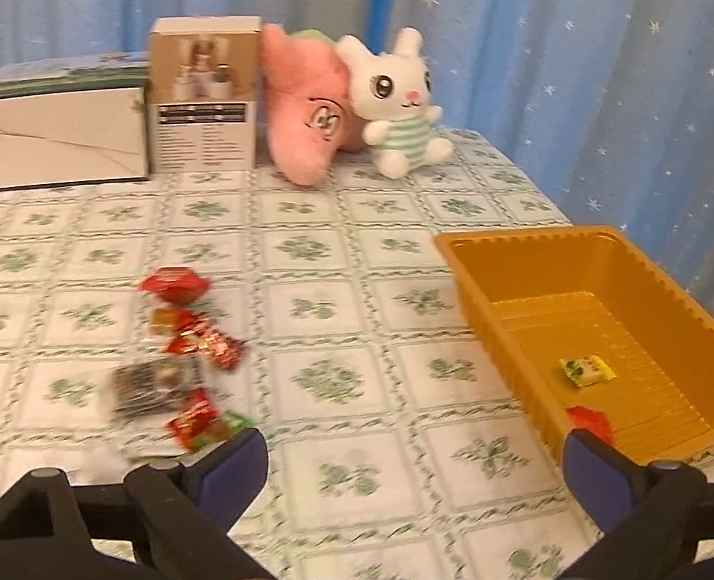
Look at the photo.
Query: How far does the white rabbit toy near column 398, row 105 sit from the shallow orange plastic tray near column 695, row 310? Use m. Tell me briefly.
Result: About 0.424 m apart.
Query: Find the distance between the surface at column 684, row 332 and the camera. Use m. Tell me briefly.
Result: Its depth is about 0.433 m.
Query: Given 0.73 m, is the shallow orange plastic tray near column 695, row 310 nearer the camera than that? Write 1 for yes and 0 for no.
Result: 1
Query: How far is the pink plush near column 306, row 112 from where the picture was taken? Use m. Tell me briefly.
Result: Around 0.669 m.
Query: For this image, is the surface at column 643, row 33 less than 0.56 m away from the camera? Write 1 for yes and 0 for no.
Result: 0
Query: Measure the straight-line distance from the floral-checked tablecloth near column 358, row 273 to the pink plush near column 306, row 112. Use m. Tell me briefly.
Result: Approximately 0.259 m.
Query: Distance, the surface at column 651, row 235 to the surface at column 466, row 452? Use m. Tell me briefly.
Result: Best guess: 0.943 m.
